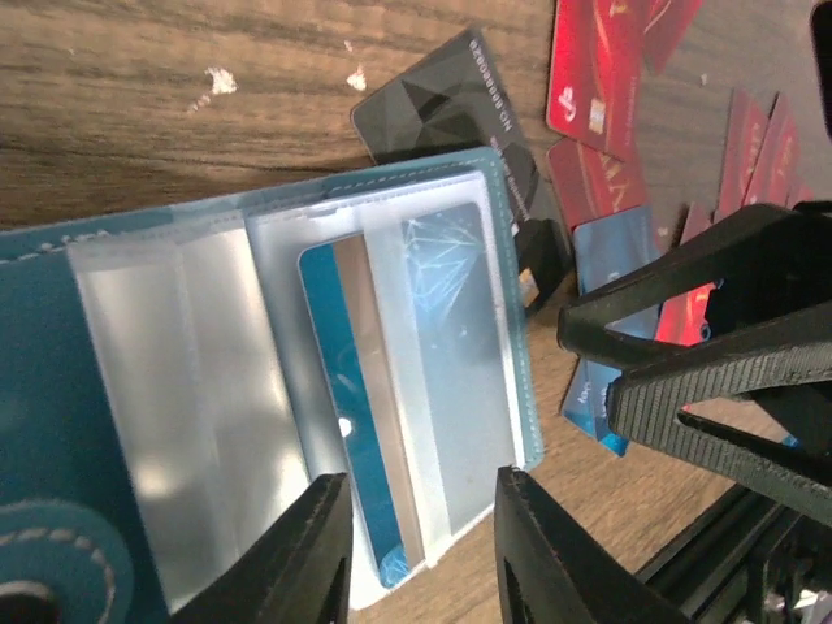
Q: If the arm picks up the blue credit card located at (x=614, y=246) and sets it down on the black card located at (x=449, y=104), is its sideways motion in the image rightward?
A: no
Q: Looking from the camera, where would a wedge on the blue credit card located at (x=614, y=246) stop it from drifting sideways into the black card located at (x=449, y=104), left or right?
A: left
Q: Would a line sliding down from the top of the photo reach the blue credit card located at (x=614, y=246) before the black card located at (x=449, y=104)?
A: no
